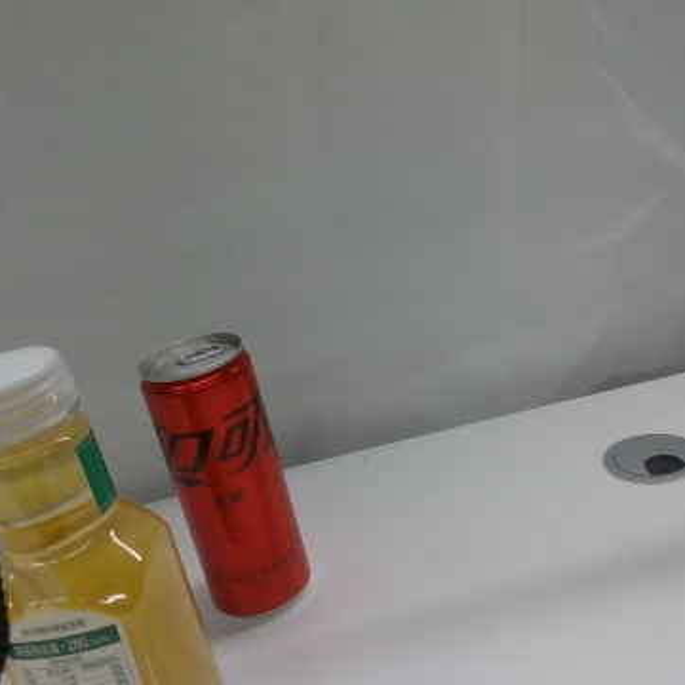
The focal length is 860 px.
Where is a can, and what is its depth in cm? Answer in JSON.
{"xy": [223, 472], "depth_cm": 42.8}
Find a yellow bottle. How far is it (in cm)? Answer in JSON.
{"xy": [77, 552], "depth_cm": 28.8}
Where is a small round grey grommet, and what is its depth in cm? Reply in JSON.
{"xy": [653, 457], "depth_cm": 53.0}
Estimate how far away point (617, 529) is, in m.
0.471
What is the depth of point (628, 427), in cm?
57.7
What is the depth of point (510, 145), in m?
0.599
